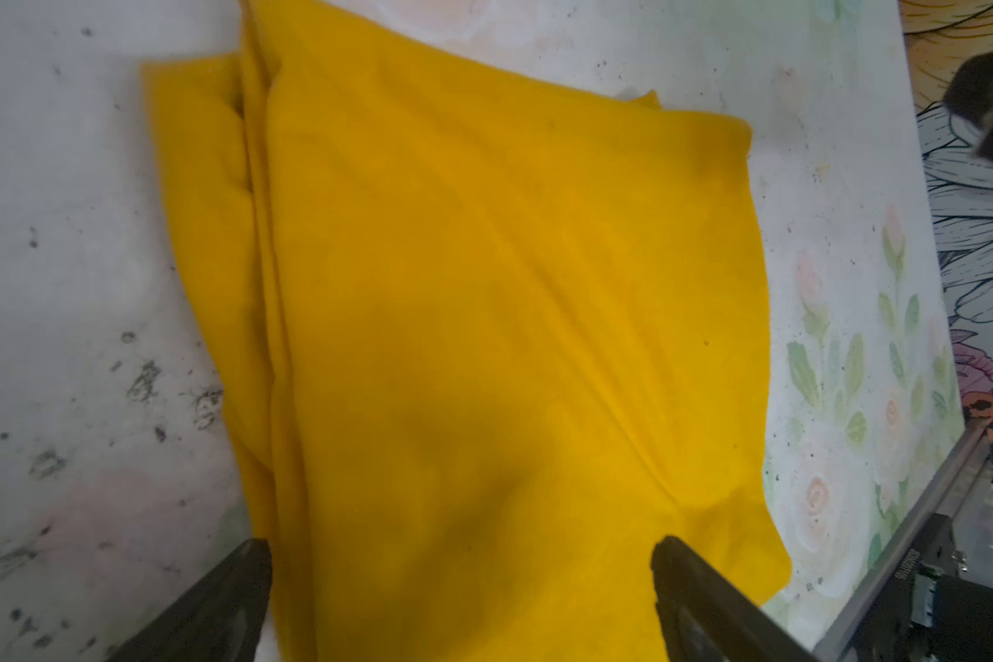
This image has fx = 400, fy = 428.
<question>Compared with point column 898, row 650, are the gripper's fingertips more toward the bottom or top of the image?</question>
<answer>The gripper's fingertips are closer to the top edge than point column 898, row 650.</answer>
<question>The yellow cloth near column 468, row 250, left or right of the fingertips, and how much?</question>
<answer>0.003 m right, more or less.</answer>
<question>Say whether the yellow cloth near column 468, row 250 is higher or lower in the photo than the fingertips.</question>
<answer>The yellow cloth near column 468, row 250 is higher in the photo.</answer>
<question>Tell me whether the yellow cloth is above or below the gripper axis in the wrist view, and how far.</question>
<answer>Around 0.056 m up, I think.</answer>
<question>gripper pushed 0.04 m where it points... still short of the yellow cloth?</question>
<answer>yep</answer>
